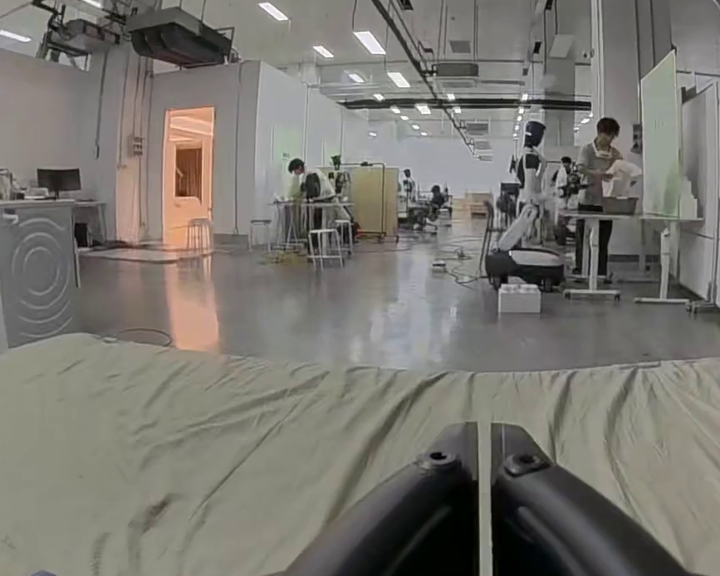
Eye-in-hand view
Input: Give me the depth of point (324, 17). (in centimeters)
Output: approx. 723.0 centimeters
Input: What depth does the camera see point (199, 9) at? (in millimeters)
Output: approx. 6468 millimeters
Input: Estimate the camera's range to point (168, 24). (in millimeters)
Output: approx. 5792 millimeters
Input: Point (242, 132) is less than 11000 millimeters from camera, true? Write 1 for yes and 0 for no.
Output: 1
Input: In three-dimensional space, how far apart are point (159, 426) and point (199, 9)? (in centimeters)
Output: approx. 761.5 centimeters
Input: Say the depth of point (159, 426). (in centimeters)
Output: approx. 78.8 centimeters
